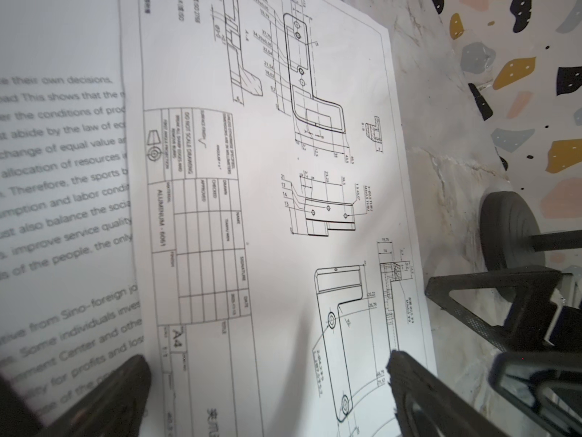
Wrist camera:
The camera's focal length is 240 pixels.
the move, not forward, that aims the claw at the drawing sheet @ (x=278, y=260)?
0.7 cm to the right and 1.6 cm up.
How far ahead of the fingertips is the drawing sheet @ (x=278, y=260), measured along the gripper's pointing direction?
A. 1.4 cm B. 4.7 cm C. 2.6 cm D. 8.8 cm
B
